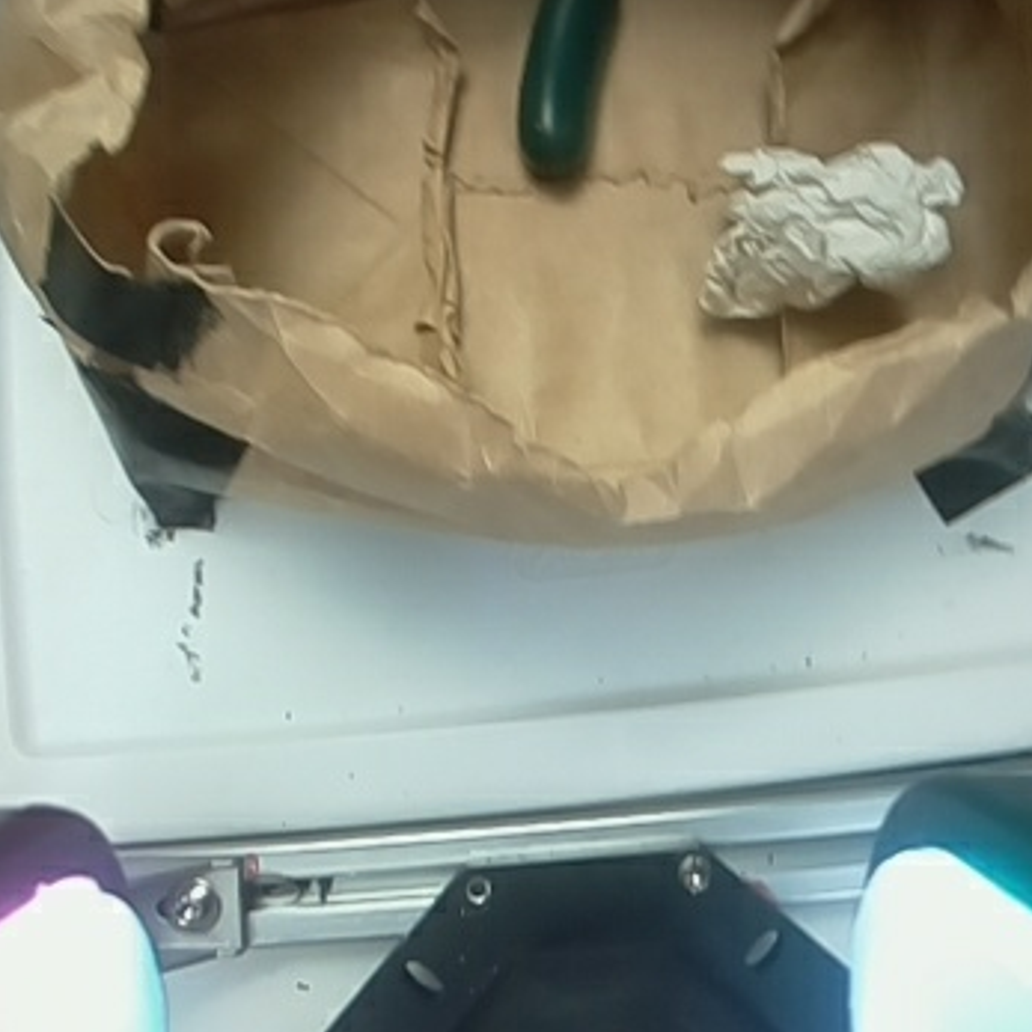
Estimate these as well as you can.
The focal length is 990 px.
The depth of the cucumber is 285 millimeters.
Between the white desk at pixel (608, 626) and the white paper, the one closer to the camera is the white paper.
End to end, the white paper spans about 56 millimeters.
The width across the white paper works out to 34 millimeters.
